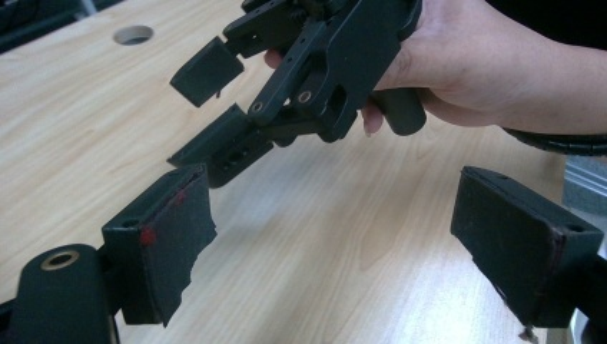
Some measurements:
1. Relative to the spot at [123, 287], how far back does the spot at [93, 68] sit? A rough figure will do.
12 inches farther.
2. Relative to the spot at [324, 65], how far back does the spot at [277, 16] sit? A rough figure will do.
2 inches farther.
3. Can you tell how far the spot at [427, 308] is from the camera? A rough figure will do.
The camera is 9 inches from the spot at [427, 308].
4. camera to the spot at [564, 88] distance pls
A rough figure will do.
Roughly 7 inches.
